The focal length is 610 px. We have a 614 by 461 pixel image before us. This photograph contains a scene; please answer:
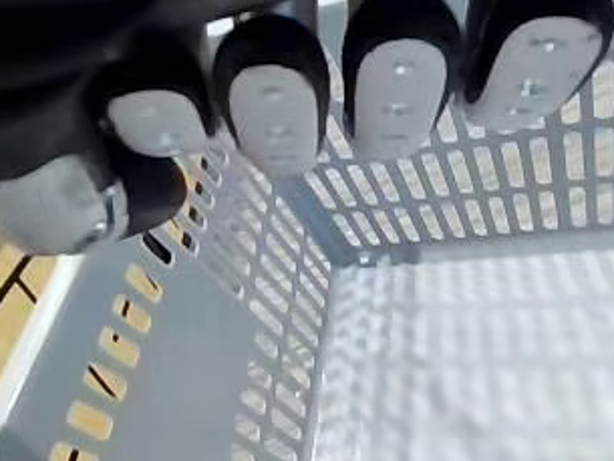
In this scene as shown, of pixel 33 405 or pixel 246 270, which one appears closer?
pixel 33 405

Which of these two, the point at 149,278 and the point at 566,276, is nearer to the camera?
the point at 149,278

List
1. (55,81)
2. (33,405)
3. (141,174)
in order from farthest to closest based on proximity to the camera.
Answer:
(33,405), (141,174), (55,81)

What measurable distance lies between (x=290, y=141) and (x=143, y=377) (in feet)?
0.579

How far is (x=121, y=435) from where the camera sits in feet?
0.751

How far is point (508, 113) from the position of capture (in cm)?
9.3

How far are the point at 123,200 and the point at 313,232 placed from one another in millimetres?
298

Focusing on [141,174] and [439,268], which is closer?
[141,174]

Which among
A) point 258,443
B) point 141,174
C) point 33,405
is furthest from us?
point 258,443

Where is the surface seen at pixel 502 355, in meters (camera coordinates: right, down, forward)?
(0.106, 0.067, 0.347)

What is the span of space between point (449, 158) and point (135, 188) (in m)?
0.265

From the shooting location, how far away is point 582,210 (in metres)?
0.353

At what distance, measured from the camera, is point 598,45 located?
0.258 ft

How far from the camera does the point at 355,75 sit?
84 millimetres

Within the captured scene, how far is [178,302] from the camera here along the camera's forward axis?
26.9 cm

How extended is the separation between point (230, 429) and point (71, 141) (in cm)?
23.8

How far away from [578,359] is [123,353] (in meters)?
0.233

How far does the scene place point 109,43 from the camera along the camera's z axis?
68 millimetres

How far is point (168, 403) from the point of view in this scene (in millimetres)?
255

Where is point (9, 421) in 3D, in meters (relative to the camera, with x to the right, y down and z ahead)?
(-0.090, 0.058, 0.187)

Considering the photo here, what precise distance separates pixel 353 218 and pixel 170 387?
0.578ft

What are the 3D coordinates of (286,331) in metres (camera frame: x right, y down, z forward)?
(-0.012, 0.057, 0.353)

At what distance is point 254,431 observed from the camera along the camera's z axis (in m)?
0.314
